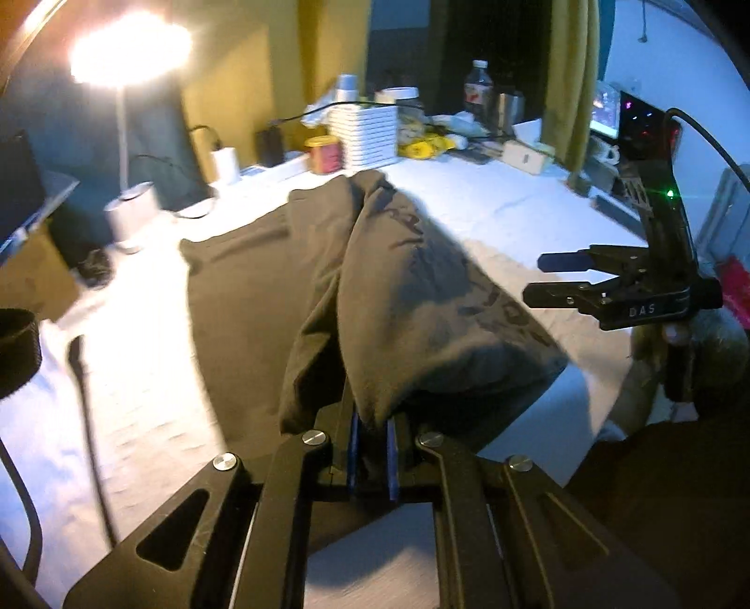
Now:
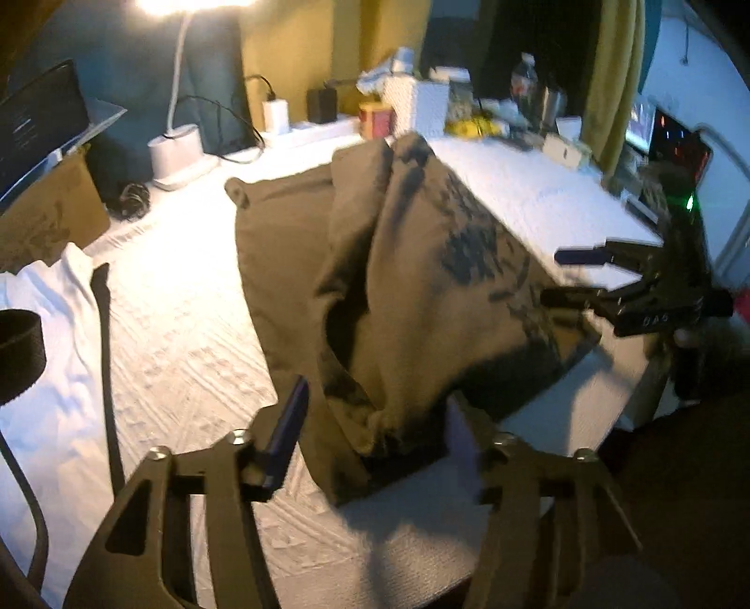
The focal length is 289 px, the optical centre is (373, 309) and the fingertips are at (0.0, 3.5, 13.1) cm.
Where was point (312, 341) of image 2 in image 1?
[268, 408]
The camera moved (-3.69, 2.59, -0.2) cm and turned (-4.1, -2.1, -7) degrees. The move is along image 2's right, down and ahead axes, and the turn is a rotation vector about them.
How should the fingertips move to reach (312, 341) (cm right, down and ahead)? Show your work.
In image 1: (268, 408)
Lens distortion: too large to triangulate
Estimated depth ≈ 17.2 cm
Right of the camera = (x - centre x) · depth / focal length = (312 - 373) · 17.2 / 289 = -3.6 cm
Down from the camera = (y - centre y) · depth / focal length = (341 - 309) · 17.2 / 289 = 1.9 cm
Offset = (right, down, depth) - fingertips = (-3.6, 1.9, 17.2) - (0.0, 3.5, 13.1) = (-3.6, -1.6, 4.1) cm
Between the fingers? no
